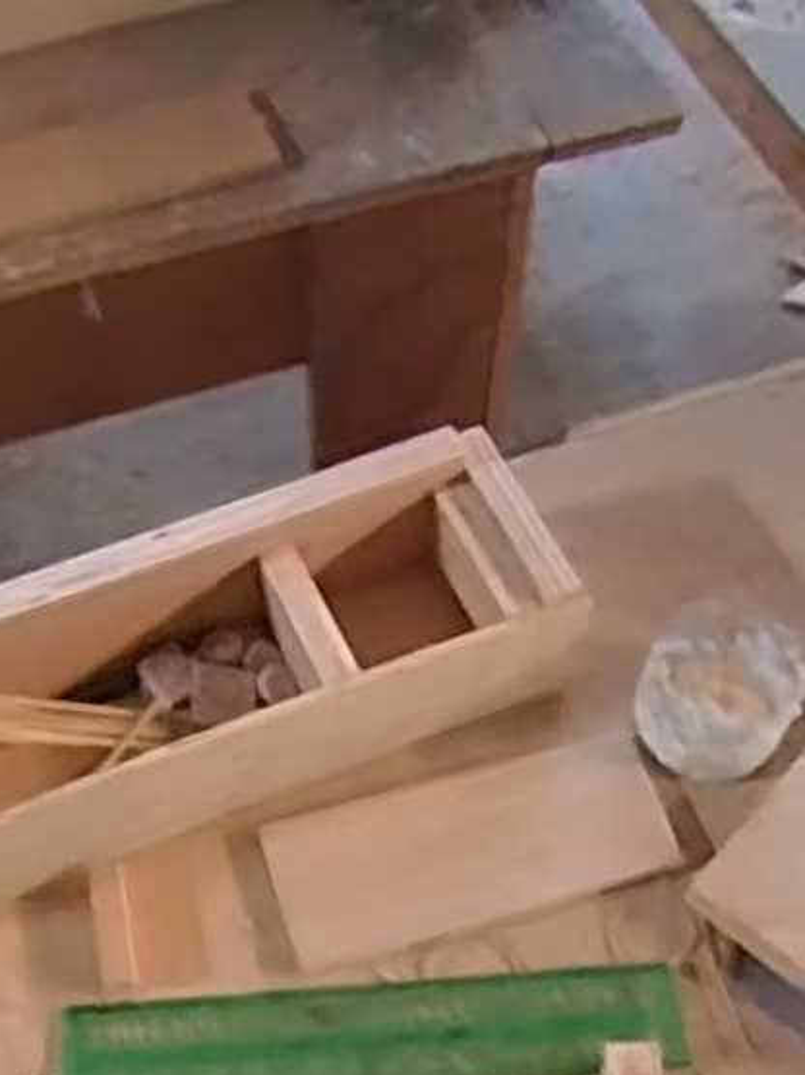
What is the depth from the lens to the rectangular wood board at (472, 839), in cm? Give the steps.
Edge pixels: (278, 907), (661, 798)
Real size parallel to the image plane ≈ 17.2 cm
Apparent size = √((661 − 278)² + (907 − 798)²) = 398 px
Focal length ≈ 1490 px
Distance = focal length × real size ÷ apparent size = 1490 × 17.2 ÷ 398 = 64.4 cm
